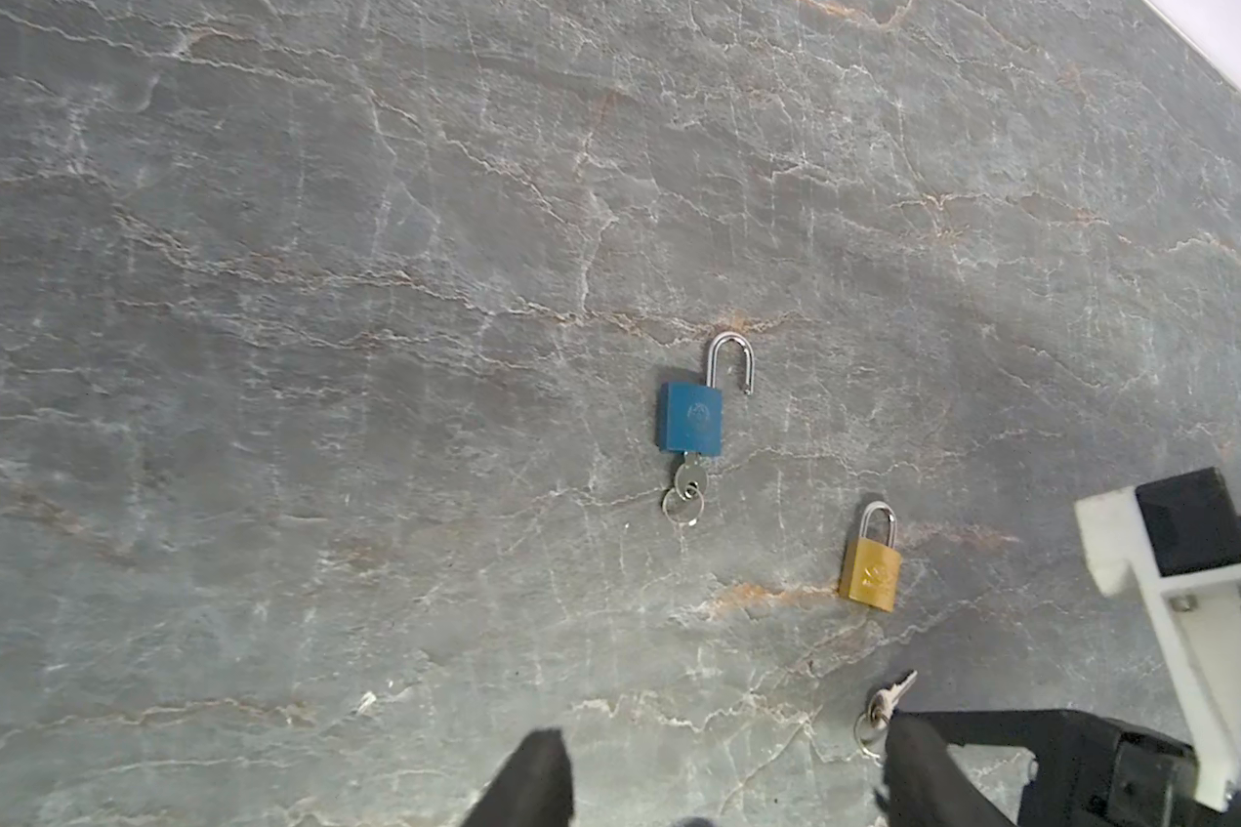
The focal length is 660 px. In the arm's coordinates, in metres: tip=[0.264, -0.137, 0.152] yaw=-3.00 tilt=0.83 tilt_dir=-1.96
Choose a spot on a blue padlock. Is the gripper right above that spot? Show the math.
Blue padlock: pixel (687, 405)
Where the gripper would land: (498, 656)
Gap right in the image ~ 0.062 m
Gap up in the image ~ 0.081 m
Image right, in the arm's axes = (cos(yaw), sin(yaw)) = (cos(-3.00), sin(-3.00)) = (-0.990, -0.141)
Image up, in the arm's axes = (-sin(yaw), cos(yaw)) = (0.141, -0.990)
Move = gap right * image right + gap up * image up = 0.062 * (-0.990, -0.141) + 0.081 * (0.141, -0.990) = (-0.050, -0.089) m
Target = tip + move = (0.264, -0.137) + (-0.050, -0.089) = (0.214, -0.226) m
Distance to move = sqrt((-0.050)**2 + (-0.089)**2) = 0.102 m
Lined up (within 0.02 m)? 0.102 >= 0.02, so no
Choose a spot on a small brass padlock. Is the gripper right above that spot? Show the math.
Small brass padlock: pixel (870, 576)
Where the gripper would land: (498, 656)
Gap right in the image ~ 0.146 m
Gap up in the image ~ 0.021 m
Image right, in the arm's axes = (cos(yaw), sin(yaw)) = (cos(-3.00), sin(-3.00)) = (-0.990, -0.141)
Image up, in the arm's axes = (-sin(yaw), cos(yaw)) = (0.141, -0.990)
Move = gap right * image right + gap up * image up = 0.146 * (-0.990, -0.141) + 0.021 * (0.141, -0.990) = (-0.142, -0.041) m
Target = tip + move = (0.264, -0.137) + (-0.142, -0.041) = (0.122, -0.178) m
Distance to move = sqrt((-0.142)**2 + (-0.041)**2) = 0.148 m
Lined up (within 0.02 m)? 0.148 >= 0.02, so no
